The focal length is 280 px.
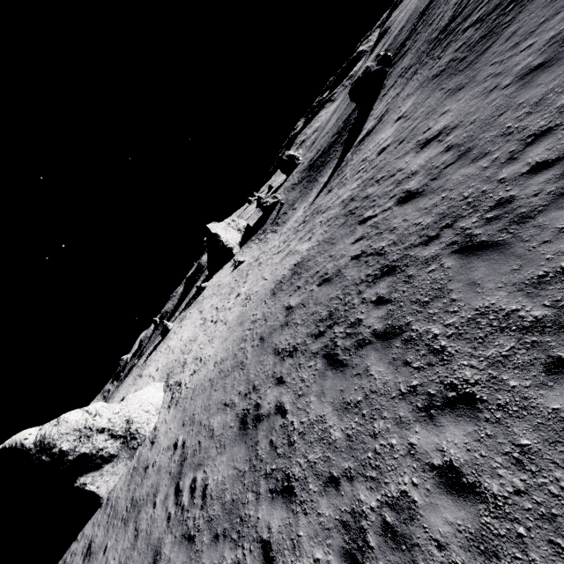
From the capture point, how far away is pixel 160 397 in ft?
66.1

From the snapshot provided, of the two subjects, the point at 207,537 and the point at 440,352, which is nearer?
the point at 440,352

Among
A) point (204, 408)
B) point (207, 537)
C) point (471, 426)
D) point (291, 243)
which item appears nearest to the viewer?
point (471, 426)

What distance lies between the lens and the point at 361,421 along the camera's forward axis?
554 centimetres

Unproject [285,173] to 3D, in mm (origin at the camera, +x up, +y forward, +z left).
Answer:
(26943, 69812, -764)

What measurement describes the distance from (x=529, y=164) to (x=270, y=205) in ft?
170

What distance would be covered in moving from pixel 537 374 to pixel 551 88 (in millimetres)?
6925

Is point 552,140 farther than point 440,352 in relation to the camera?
Yes

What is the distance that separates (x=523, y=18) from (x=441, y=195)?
25.7 feet

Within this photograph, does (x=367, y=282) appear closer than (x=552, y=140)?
No

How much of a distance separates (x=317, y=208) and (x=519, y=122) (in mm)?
17304

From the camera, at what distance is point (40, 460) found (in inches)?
565

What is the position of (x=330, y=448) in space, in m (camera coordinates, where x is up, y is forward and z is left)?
(-3.40, 5.77, -1.00)

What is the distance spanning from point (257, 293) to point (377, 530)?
16108mm

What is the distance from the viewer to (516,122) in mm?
6824

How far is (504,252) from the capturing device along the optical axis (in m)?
5.07

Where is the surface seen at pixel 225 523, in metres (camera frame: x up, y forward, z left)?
(-6.06, 7.09, 1.43)

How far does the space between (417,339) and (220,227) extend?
170 ft

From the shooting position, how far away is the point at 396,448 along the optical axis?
4.65 meters

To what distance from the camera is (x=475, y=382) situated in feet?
13.8

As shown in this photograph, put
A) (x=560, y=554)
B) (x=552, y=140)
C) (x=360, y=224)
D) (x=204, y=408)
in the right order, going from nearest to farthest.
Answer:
(x=560, y=554)
(x=552, y=140)
(x=360, y=224)
(x=204, y=408)

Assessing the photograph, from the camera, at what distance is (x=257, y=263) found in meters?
33.0

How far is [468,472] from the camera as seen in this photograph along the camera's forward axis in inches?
144
